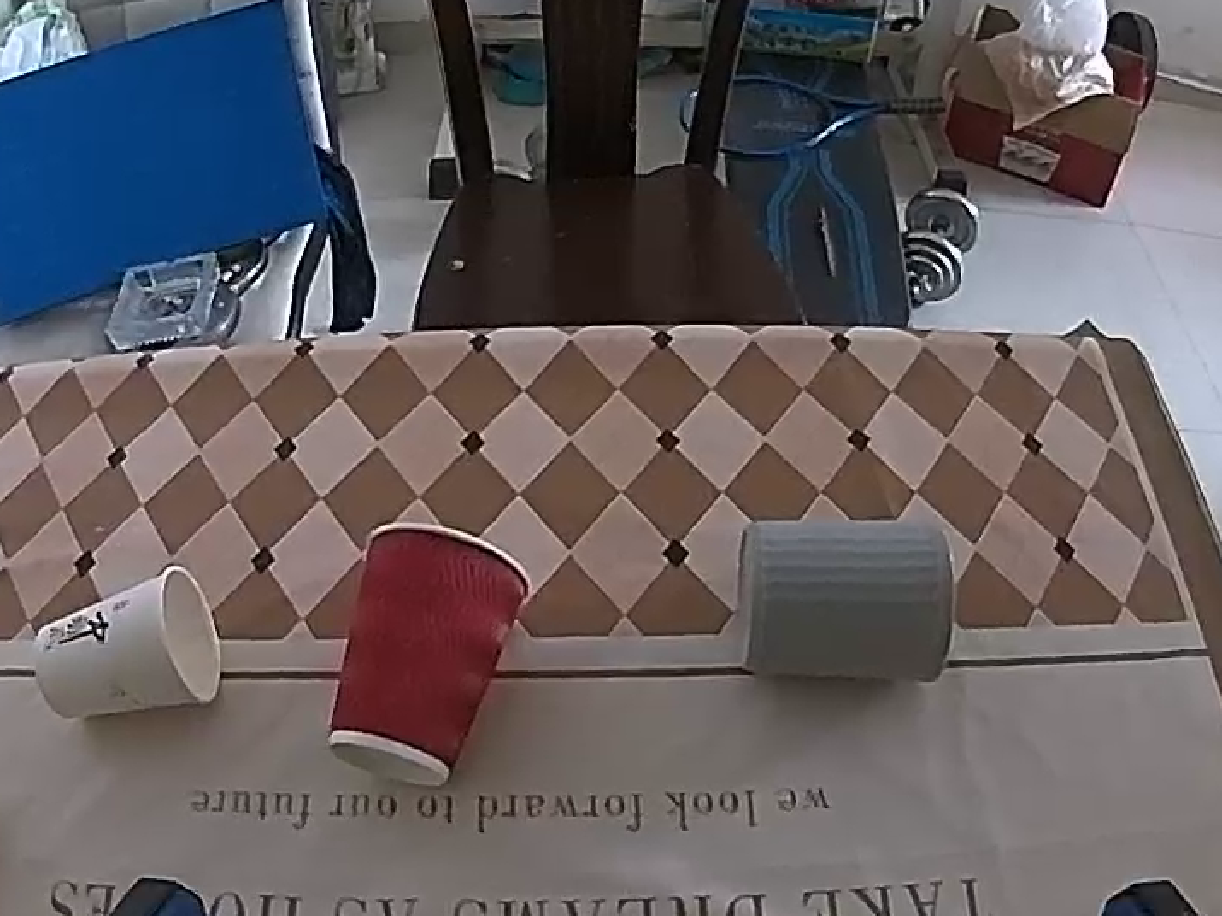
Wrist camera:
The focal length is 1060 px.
> Width of the grey ribbed cup at (828, 593) please.
0.103m
> What would the red ribbed paper cup at (438, 593) measure tip to tip?
0.122m
> Hey, how wide's the red ribbed paper cup at (438, 593)?
0.071m
> Tell me how far into the scene the white paper cup at (144, 648) sits, measured from the camera.
0.481m
